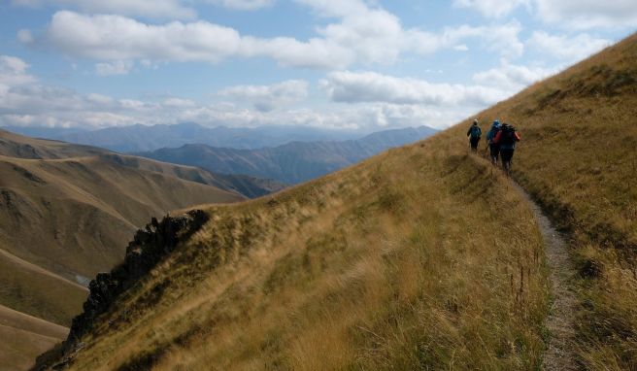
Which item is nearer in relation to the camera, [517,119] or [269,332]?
[269,332]

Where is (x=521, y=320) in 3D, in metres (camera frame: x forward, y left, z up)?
(5.47, -2.76, -1.82)

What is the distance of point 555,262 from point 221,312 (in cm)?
1346

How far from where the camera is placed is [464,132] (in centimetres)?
3725

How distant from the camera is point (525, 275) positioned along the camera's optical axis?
7.02 meters

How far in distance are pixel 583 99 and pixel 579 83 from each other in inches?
168

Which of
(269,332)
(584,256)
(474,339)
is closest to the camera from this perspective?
(474,339)

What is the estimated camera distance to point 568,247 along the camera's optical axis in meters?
9.70

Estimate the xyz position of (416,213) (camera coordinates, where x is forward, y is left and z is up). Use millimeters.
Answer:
(15930, -3857, -1094)

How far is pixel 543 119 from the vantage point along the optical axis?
27109 mm

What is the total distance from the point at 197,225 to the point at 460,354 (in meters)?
31.2

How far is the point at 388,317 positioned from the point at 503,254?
2838 mm

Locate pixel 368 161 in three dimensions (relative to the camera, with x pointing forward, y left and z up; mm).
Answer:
(40438, -5017, 2387)

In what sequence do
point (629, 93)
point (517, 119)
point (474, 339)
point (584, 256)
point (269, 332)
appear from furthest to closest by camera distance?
point (517, 119)
point (629, 93)
point (269, 332)
point (584, 256)
point (474, 339)

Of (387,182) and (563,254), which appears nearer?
(563,254)

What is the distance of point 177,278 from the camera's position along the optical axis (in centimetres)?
2884

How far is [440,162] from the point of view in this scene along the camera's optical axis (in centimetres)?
2703

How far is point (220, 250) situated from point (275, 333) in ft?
66.2

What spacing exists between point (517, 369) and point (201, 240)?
95.8ft

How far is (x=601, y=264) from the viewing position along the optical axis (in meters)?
7.54

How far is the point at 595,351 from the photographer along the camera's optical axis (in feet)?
15.2

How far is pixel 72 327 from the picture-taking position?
1553 inches

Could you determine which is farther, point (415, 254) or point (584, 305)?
point (415, 254)
